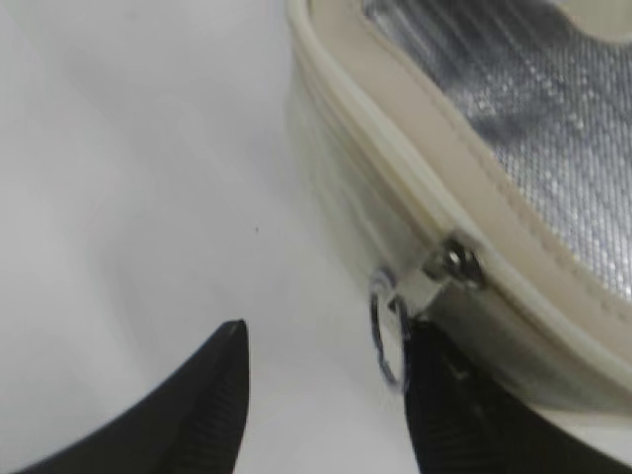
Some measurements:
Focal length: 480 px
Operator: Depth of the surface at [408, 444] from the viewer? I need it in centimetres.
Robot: 21.2 cm
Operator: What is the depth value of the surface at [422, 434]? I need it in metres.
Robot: 0.104 m
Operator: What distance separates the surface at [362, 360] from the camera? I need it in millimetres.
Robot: 227 mm
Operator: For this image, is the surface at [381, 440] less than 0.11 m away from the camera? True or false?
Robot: false
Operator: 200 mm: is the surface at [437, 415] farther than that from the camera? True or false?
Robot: false
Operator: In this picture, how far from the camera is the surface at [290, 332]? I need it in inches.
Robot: 9.3 in
